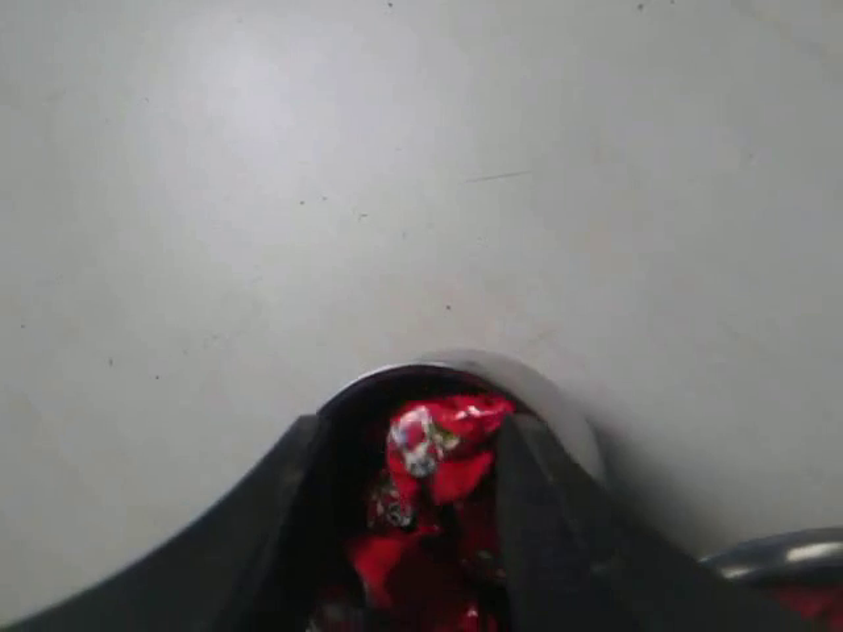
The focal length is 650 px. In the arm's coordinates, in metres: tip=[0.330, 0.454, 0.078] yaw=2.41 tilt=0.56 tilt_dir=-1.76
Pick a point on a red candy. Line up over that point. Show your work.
Red candy: pixel (441, 441)
Where the gripper would land: (443, 448)
Error right in the picture ≈ 0.000 m
Error up in the picture ≈ 0.001 m
Picture right, in the arm's axes = (cos(yaw), sin(yaw)) = (cos(2.41), sin(2.41)) = (-0.744, 0.668)
Picture up, in the arm's axes = (-sin(yaw), cos(yaw)) = (-0.668, -0.744)
Move = error right × picture right + error up × picture up = 0.000 × (-0.744, 0.668) + 0.001 × (-0.668, -0.744) = (-0.001, -0.001) m
Target = tip + move = (0.330, 0.454) + (-0.001, -0.001) = (0.329, 0.453) m
Length of the move = √((-0.001)² + (-0.001)²) = 0.001 m
Lined up before moving (within 0.02 m)? 0.001 < 0.02, so yes
